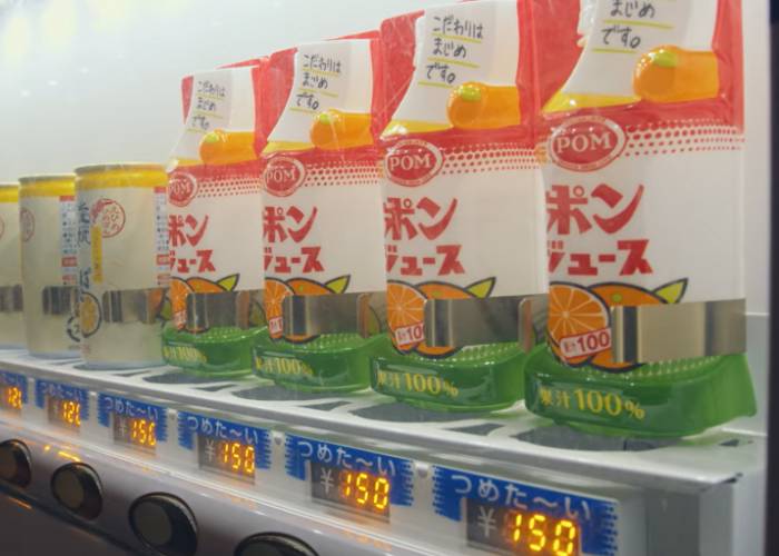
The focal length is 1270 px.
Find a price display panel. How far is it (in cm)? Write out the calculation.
Pixel: (351, 489)
Endpoints: (311, 475), (390, 504)
Size in pixels = √((390 − 311)² + (504 − 475)²) = 84 px
Real size ≈ 3.3 cm
Distance = focal length × real size ÷ size in pixels = 1270 × 3.3 ÷ 84 = 49.9 cm
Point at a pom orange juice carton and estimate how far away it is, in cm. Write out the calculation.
Pixel: (322, 214)
Endpoints: (315, 387), (332, 40)
Size in pixels = √((332 − 315)² + (387 − 40)²) = 347 px
Real size ≈ 15.4 cm
Distance = focal length × real size ÷ size in pixels = 1270 × 15.4 ÷ 347 = 56.4 cm
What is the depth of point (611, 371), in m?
0.447
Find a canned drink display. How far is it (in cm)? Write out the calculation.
Pixel: (122, 262)
Endpoints: (120, 367), (122, 165)
Size in pixels = √((122 − 120)² + (367 − 165)²) = 202 px
Real size ≈ 10.6 cm
Distance = focal length × real size ÷ size in pixels = 1270 × 10.6 ÷ 202 = 66.6 cm
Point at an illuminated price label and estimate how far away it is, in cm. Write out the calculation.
Pixel: (225, 445)
Endpoints: (178, 427), (269, 463)
Size in pixels = √((269 − 178)² + (463 − 427)²) = 98 px
Real size ≈ 4.3 cm
Distance = focal length × real size ÷ size in pixels = 1270 × 4.3 ÷ 98 = 55.7 cm
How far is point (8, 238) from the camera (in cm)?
79.4
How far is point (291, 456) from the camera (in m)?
0.518
